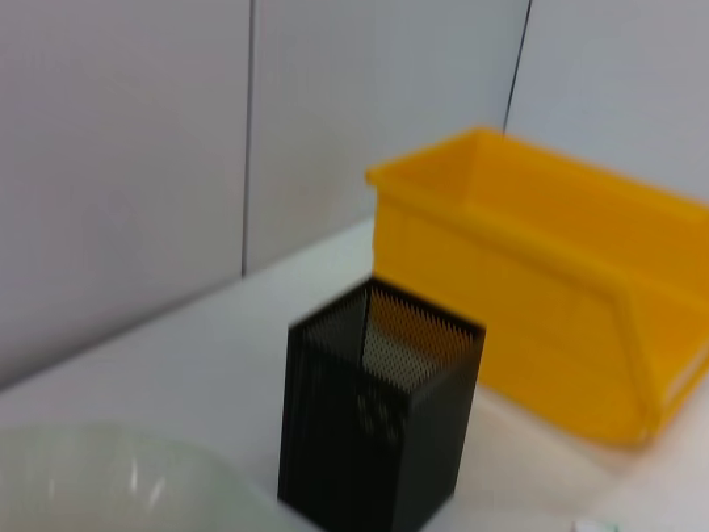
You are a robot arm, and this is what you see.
How far into the scene is the pen holder at <377, 439>, counting from the camera?
Answer: 37.4 cm
What's the camera depth reading for point <626, 172>?
Answer: 89.0 cm
Please tell me the depth of the yellow bin at <561, 288> as seen from the camera.
Answer: 46.9 cm
What's the depth of point <448, 493> in this frame?
Answer: 44.3 cm
what depth is point <424, 30> at
Answer: 72.9 cm
Is the separation between point <78, 419> and the camera under 97 cm?
Answer: Yes
